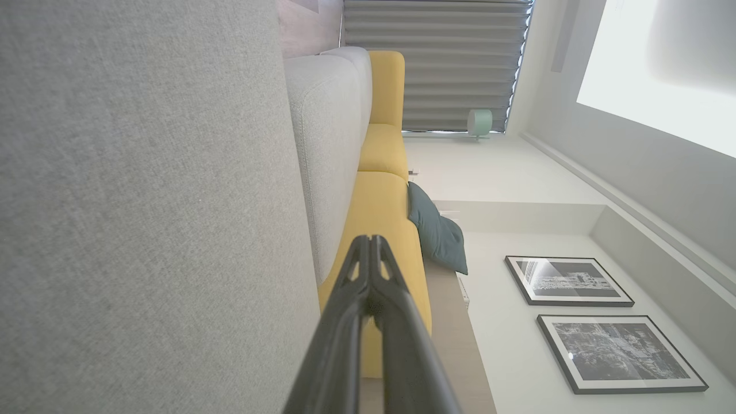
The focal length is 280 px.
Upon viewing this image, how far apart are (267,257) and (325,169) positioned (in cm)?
43.1

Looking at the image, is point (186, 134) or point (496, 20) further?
point (496, 20)

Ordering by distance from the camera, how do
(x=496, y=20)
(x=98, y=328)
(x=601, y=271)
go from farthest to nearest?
(x=496, y=20) > (x=601, y=271) > (x=98, y=328)

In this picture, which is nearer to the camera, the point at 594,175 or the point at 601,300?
the point at 601,300

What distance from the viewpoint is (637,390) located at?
113.0 centimetres

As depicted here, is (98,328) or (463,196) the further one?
(463,196)

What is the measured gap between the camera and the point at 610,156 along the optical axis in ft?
7.590

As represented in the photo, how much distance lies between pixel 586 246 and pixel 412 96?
2545 mm

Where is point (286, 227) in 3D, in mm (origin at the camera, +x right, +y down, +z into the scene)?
(-99, 9, 343)

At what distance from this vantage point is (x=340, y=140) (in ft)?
2.763

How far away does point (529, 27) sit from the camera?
3.092 metres

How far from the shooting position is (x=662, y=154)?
186.1 cm

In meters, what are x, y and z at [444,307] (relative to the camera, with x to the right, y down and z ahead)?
(0.334, 0.381, 1.217)

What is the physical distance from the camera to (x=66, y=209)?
0.109 metres

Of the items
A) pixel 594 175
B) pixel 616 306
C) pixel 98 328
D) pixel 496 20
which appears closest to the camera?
pixel 98 328

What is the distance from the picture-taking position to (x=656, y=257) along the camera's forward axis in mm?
1617

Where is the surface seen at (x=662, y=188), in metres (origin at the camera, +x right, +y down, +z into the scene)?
(2.043, -0.217, 1.848)

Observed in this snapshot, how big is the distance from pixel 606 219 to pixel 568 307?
95.5 centimetres

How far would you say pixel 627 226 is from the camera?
6.055 ft

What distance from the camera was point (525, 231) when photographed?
7.212 feet

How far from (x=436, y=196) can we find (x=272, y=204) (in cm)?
196.3

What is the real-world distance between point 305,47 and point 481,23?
8.120ft

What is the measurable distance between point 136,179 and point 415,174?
248.3cm
